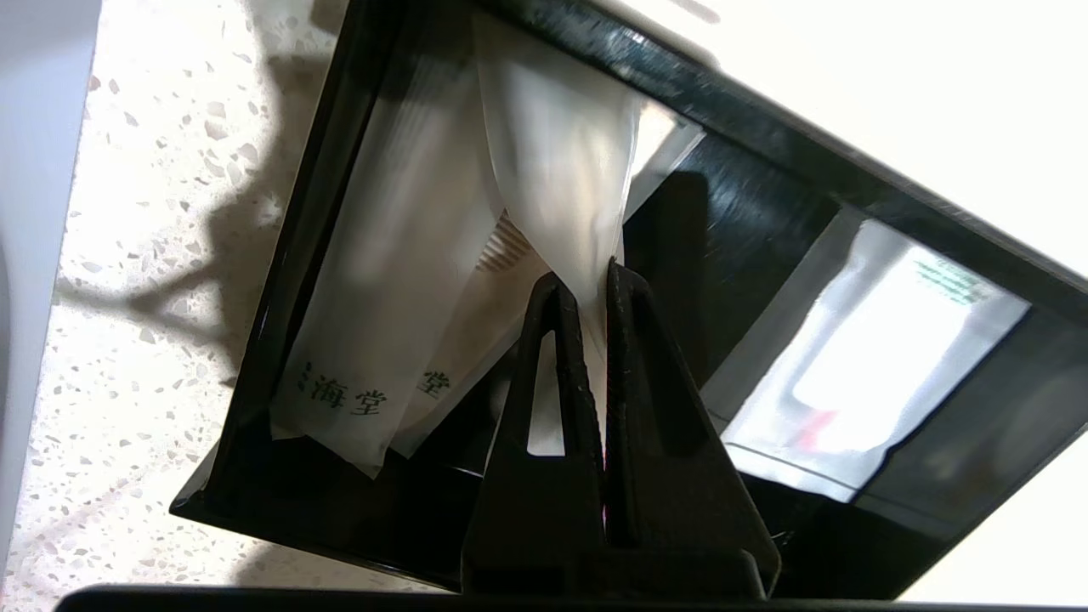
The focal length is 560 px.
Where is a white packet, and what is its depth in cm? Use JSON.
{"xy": [421, 209], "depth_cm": 13.6}
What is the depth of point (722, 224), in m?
0.16
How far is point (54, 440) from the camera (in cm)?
18.5
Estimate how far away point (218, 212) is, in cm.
15.9
